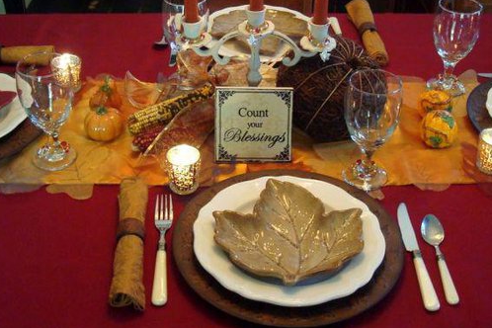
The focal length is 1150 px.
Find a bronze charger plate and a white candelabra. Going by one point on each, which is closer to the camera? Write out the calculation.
Bronze charger plate: pixel (279, 311), depth ~ 163.9 cm
White candelabra: pixel (254, 40), depth ~ 190.8 cm
Comparison: 163.9 < 190.8
Closer to the camera: bronze charger plate
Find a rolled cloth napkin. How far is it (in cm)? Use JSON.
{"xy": [129, 247], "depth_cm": 172.8}
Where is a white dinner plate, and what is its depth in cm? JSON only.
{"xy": [271, 288], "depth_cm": 165.6}
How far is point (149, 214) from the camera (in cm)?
183.3
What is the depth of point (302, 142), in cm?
200.7
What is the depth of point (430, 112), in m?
2.017
